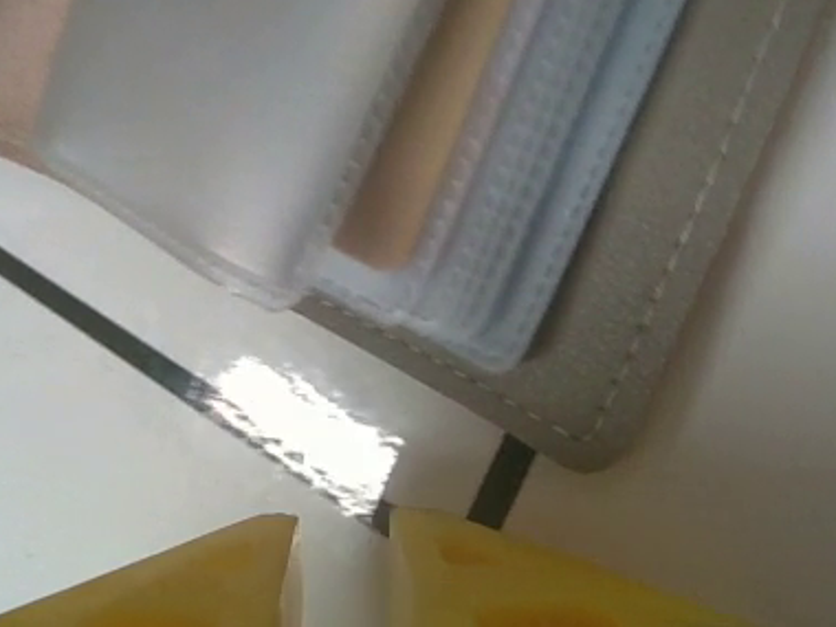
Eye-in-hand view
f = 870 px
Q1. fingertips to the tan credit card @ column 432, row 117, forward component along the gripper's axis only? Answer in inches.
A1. 0.6 in

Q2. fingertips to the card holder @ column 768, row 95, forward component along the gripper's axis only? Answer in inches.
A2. 0.5 in

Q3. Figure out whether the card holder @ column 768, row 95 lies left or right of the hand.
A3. right

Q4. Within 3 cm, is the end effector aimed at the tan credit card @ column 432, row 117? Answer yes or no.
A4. no

